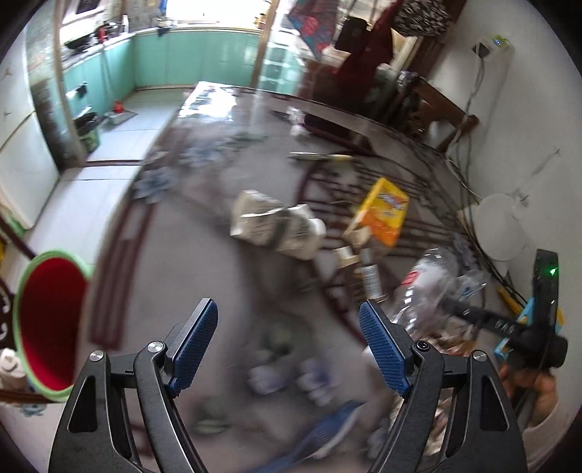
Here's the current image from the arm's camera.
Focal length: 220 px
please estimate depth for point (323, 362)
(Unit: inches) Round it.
about 8 in
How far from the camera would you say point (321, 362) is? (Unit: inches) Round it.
about 8 in
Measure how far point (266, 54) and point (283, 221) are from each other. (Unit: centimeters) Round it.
about 99 cm
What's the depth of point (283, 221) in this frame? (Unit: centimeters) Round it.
about 22 cm
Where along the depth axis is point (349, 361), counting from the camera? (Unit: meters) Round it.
about 0.20 m
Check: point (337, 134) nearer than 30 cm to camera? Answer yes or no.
no
